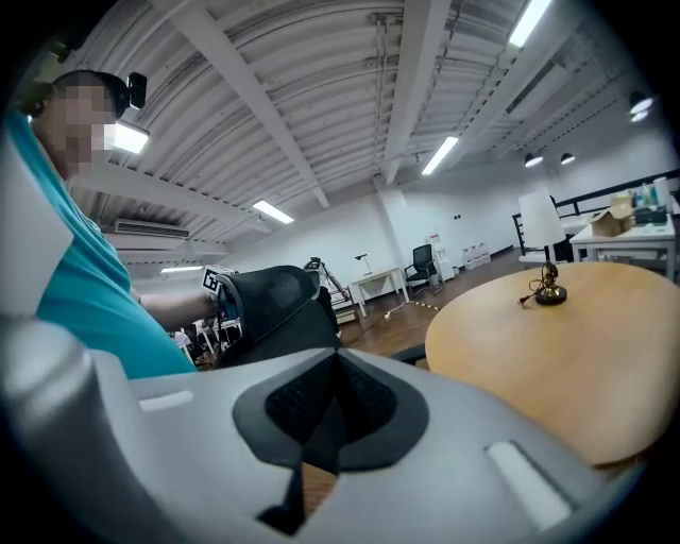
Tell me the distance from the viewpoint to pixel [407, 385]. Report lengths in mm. ~63 millimeters
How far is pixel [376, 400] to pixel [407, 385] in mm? ~18 millimeters
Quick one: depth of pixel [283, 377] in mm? ~69 millimeters
